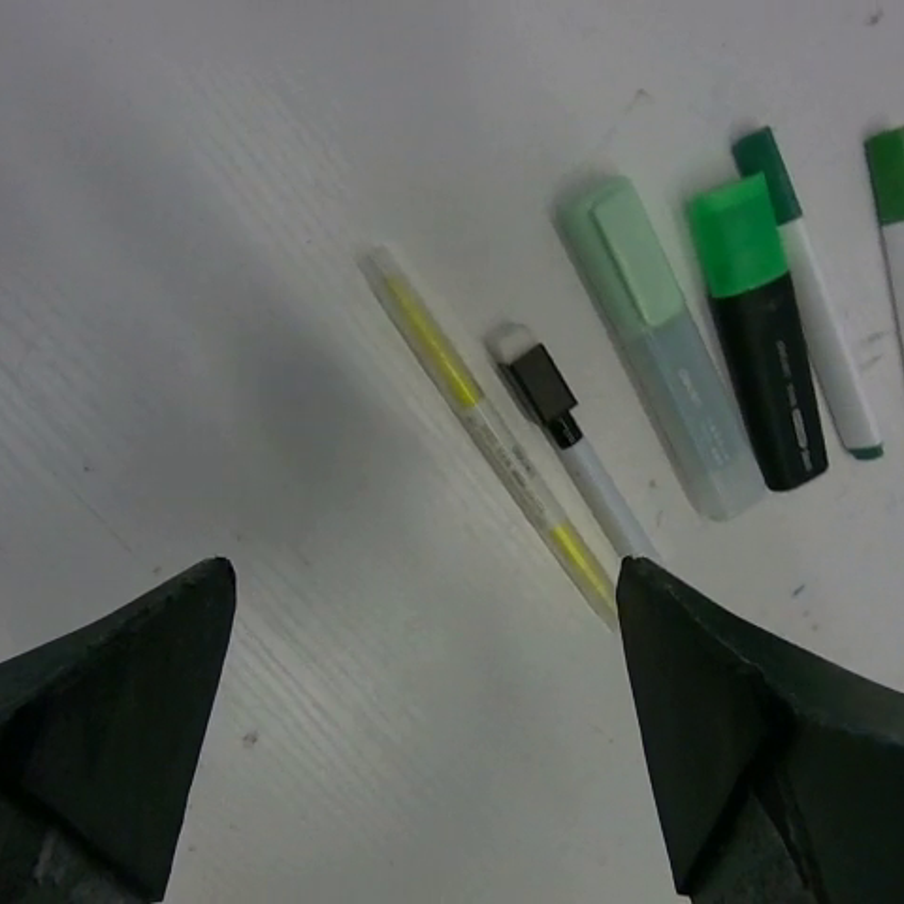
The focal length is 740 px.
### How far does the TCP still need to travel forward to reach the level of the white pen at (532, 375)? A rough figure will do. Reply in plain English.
3 in forward.

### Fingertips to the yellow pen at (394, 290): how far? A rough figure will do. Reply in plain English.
The gap is 4 in.

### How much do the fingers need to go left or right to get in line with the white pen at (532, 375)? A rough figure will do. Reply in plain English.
1 in right, more or less.

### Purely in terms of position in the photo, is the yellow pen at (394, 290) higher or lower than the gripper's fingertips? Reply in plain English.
The yellow pen at (394, 290) is higher in the photo.

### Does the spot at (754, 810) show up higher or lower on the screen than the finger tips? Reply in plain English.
The spot at (754, 810) is lower in the picture.

